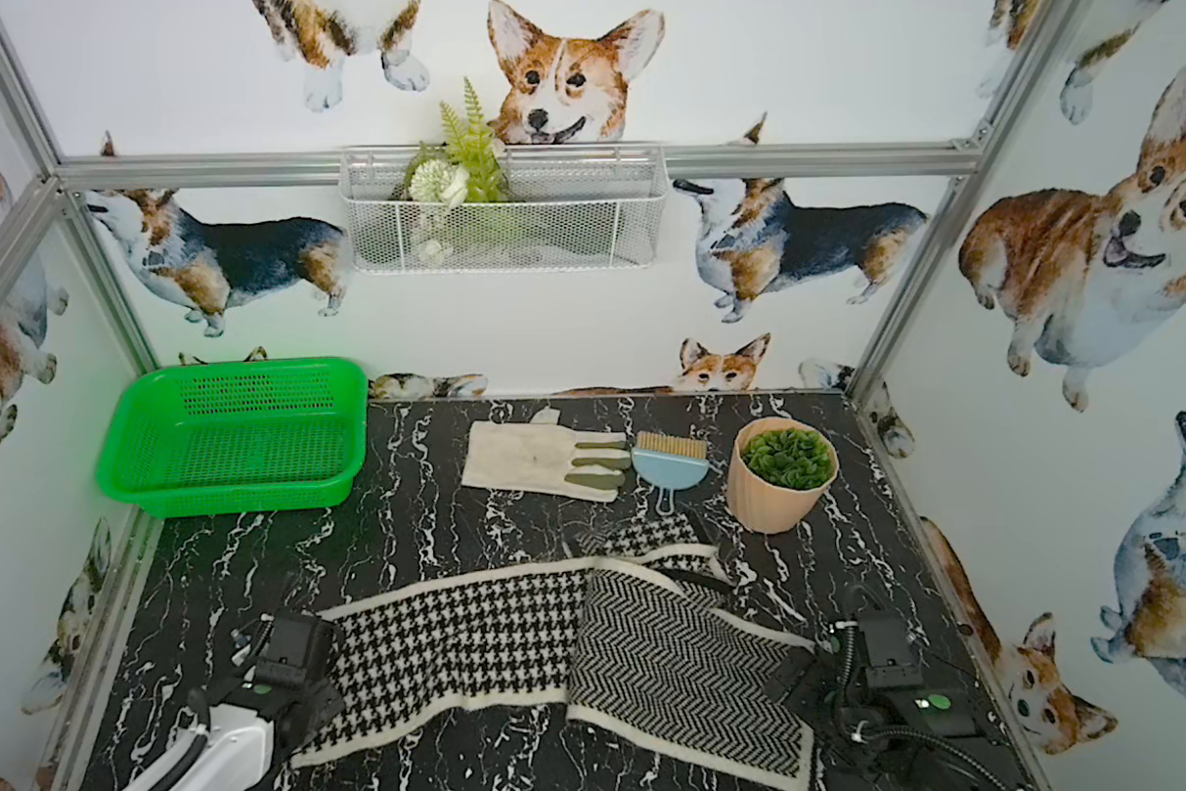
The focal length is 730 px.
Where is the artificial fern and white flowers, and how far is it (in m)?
(461, 173), 0.833 m
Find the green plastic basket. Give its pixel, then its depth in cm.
(179, 438), 118.5 cm
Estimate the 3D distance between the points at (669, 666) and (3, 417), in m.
0.843
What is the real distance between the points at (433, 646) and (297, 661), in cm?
26.9
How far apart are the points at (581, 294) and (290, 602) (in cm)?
62.6
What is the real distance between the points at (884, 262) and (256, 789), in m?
1.091
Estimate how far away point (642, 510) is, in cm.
109.8
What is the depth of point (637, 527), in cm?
106.0
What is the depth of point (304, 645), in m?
0.716
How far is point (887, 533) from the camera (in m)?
1.071
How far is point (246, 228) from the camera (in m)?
1.038
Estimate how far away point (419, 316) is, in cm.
114.5
